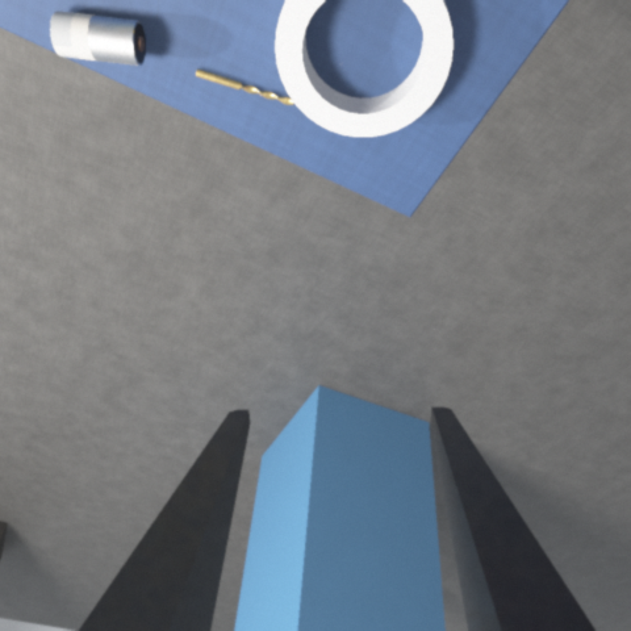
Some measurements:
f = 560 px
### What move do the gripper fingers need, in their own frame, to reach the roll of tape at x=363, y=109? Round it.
1cm right, then 5cm up, then 27cm forward

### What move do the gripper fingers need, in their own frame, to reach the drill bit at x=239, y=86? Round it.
7cm left, then 6cm up, then 29cm forward

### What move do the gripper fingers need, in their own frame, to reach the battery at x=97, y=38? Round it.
15cm left, then 9cm up, then 26cm forward

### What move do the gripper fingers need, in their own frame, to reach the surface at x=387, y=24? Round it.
3cm right, then 10cm up, then 27cm forward

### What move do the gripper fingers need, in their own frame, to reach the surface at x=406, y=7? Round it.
4cm right, then 11cm up, then 27cm forward

